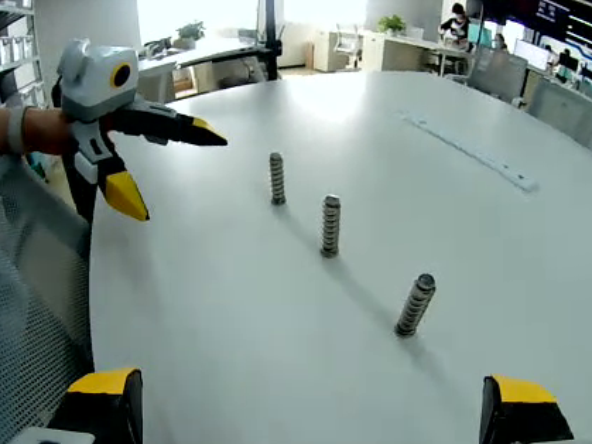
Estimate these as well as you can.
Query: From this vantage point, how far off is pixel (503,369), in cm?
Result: I'd say 16.9 centimeters.
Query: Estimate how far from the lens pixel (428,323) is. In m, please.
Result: About 0.211 meters from the camera.
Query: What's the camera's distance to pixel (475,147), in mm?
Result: Maybe 469 millimeters.
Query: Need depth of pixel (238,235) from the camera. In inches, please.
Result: 11.7 inches, roughly.
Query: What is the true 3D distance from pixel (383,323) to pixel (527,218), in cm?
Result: Roughly 27.0 centimeters in a straight line.
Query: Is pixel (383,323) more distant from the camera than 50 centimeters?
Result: no
